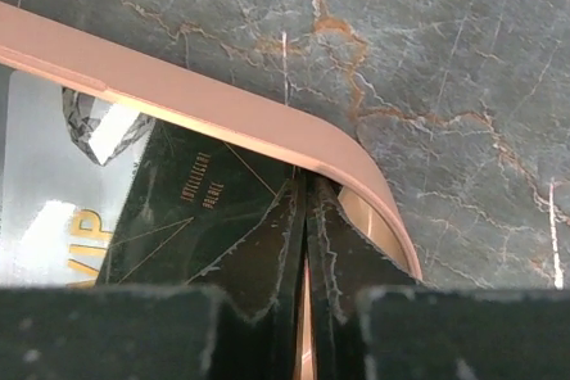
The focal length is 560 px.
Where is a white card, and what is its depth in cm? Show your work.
Location: (67, 191)
Edge pixels: (5, 178), (130, 185)
Span in the image = √((130 − 5)² + (185 − 178)²) = 125 px
True span ≈ 3.3 cm
Depth = focal length × true span ÷ span in the image = 560 × 3.3 ÷ 125 = 14.8 cm
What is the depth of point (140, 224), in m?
0.151
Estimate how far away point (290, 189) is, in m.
0.131
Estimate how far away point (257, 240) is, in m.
0.097
